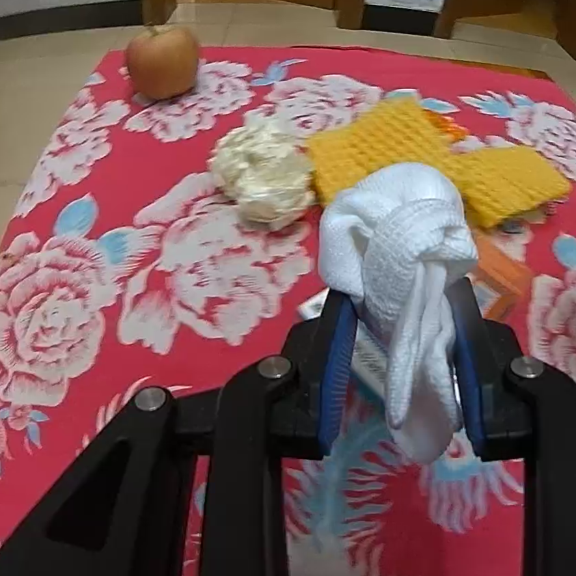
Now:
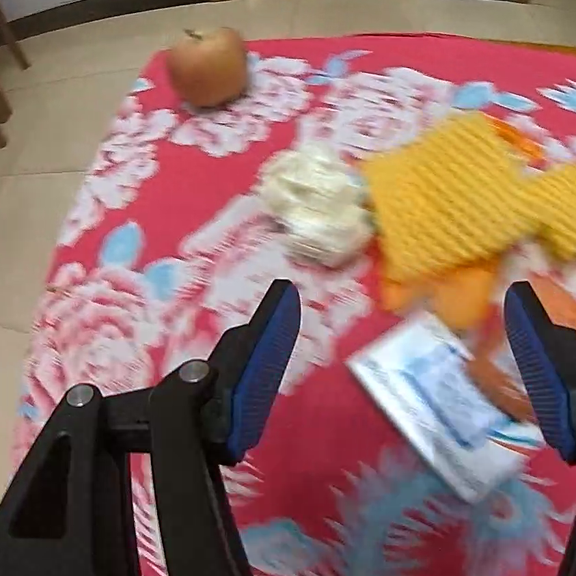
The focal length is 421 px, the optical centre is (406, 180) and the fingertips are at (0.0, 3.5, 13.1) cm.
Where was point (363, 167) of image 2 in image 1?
[307, 146]
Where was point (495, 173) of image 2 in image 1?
[426, 149]
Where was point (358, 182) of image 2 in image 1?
[304, 155]
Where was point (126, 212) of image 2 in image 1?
[81, 187]
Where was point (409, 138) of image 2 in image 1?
[345, 125]
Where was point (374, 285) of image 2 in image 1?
[313, 247]
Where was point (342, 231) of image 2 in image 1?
[293, 194]
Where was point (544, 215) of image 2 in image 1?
[469, 187]
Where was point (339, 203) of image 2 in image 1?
[290, 170]
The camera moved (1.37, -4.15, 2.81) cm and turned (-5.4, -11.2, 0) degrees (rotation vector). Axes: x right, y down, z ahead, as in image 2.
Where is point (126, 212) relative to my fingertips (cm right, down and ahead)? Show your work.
Match in image 1: (81, 187)
Lens distortion: too large to triangulate
Estimated depth ≈ 24.8 cm
Right of the camera ≈ -19.7 cm
Down from the camera ≈ 2.2 cm
From the fingertips = (right, down, depth) - fingertips = (-19.7, 2.2, 24.8) - (0.0, 3.5, 13.1) = (-19.7, -1.3, 11.7) cm
Between the fingers? no
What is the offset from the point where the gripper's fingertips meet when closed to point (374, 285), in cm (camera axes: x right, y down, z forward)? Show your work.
Match in image 1: (313, 247)
Lens distortion: small
Without the rotation = (313, 247) rotated by (5.4, 11.2, 0) degrees = (397, 206)
Parallax in y = 206 - 285 = -79 px
Pixels from centre = 206 - 180 = 26 px
Depth = (focal length × move down - pixels from centre × move ahead) / parallax = (421 × (-4.15) - 26 × 2.81) / (-79) = (-1747.15 - 73.06) / (-79) = -1820.21 / (-79) = 23.0 cm
Right of the camera ≈ -1.8 cm
Down from the camera ≈ 5.9 cm
From the fingertips = (right, down, depth) - fingertips = (-1.8, 5.9, 23.0) - (0.0, 3.5, 13.1) = (-1.8, 2.4, 9.9) cm
Between the fingers? no
